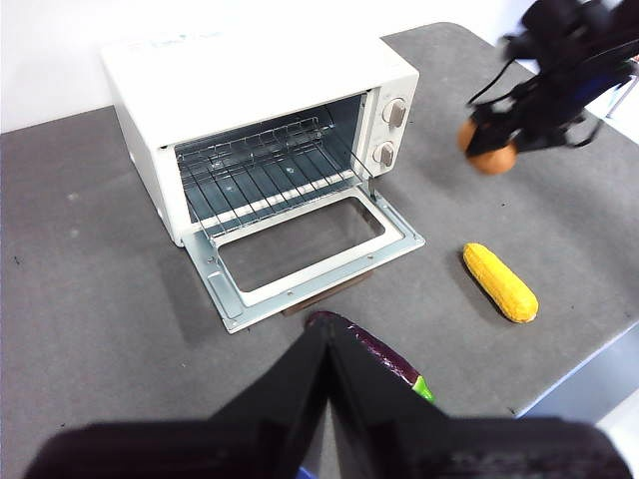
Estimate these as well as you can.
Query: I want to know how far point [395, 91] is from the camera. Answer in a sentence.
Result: The camera is 0.595 meters from point [395, 91].
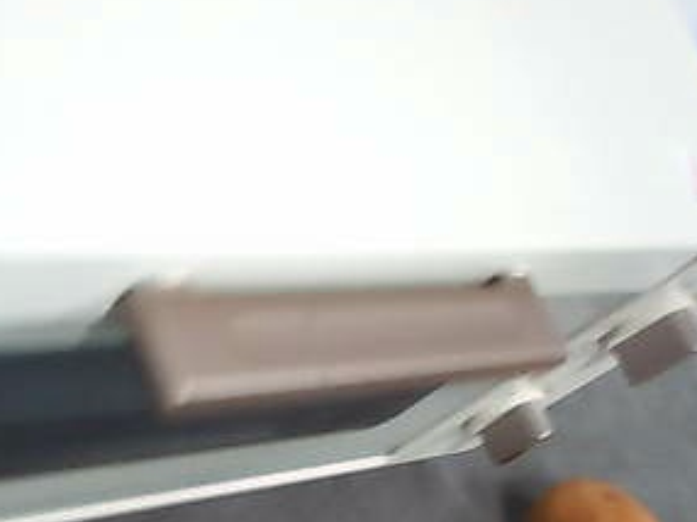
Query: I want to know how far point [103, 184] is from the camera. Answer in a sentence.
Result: The camera is 0.221 meters from point [103, 184].
